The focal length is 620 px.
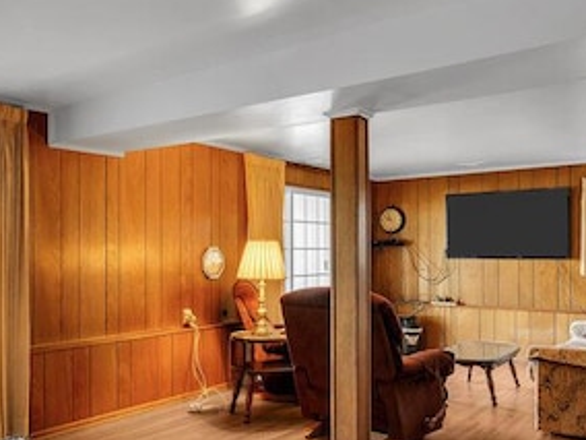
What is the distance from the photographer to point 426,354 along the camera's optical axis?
4.26 m

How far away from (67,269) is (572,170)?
5.49m

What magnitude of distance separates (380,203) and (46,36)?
235 inches

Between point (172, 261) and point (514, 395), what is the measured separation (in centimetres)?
325

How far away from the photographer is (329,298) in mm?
3929

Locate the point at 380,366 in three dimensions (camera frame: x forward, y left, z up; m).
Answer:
(3.92, -0.52, -0.91)

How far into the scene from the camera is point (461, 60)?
265 centimetres

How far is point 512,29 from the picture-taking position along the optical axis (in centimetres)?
254

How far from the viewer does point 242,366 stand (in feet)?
16.0

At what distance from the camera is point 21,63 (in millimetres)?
3251

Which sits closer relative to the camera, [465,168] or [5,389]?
[5,389]

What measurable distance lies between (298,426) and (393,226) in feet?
13.5

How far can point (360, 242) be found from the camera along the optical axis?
11.5 ft

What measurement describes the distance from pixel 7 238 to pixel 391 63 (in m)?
2.65

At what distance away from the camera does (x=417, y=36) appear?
277 centimetres

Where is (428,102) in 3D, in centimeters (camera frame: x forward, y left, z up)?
(335, -68, 60)

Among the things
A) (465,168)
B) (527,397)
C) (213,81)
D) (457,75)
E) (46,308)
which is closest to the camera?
(457,75)

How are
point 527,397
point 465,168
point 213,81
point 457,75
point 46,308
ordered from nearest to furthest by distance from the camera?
point 457,75, point 213,81, point 46,308, point 527,397, point 465,168

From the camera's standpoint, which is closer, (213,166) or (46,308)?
(46,308)

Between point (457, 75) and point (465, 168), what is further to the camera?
point (465, 168)

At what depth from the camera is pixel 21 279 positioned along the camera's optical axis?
13.0 ft

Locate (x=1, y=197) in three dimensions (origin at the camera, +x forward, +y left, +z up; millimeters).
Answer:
(3872, 1905, 146)

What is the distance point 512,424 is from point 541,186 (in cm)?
336
